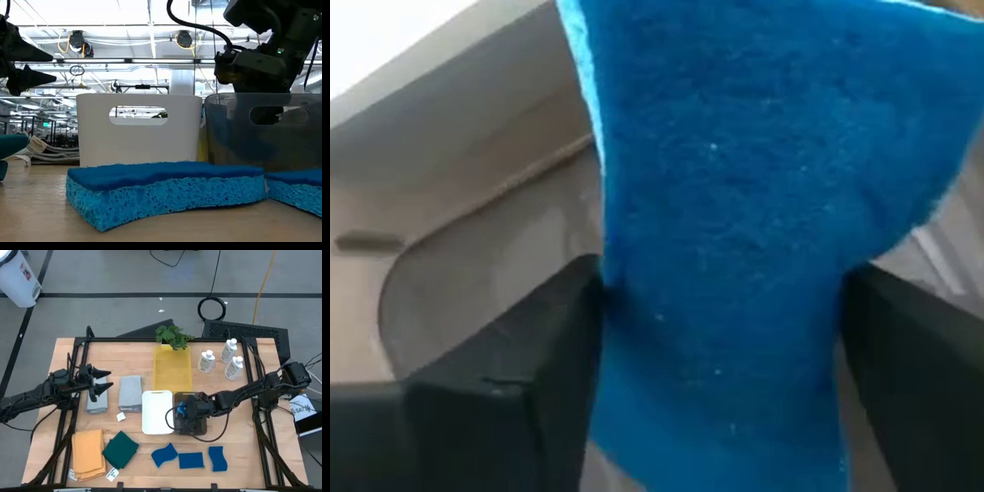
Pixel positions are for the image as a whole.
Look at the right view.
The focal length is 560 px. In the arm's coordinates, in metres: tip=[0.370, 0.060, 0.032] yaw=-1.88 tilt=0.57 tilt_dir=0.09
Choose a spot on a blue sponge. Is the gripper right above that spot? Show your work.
Blue sponge: at (742, 181)
Where the gripper would land: (730, 281)
Offset right in the image ≈ 0.006 m
Offset up in the image ≈ 0.015 m
Image right, in the arm's axes = (cos(yaw), sin(yaw)) = (cos(-1.88), sin(-1.88)) = (-0.304, -0.953)
Image up, in the arm's axes = (-sin(yaw), cos(yaw)) = (0.953, -0.304)
Move = offset right × image right + offset up × image up = 0.006 × (-0.304, -0.953) + 0.015 × (0.953, -0.304) = (0.012, -0.010) m
Target = tip + move = (0.370, 0.060) + (0.012, -0.010) = (0.382, 0.050) m
Length of the move = √(0.012² + (-0.010)²) = 0.016 m
Lined up (within 0.02 m)? 0.016 < 0.02, so yes
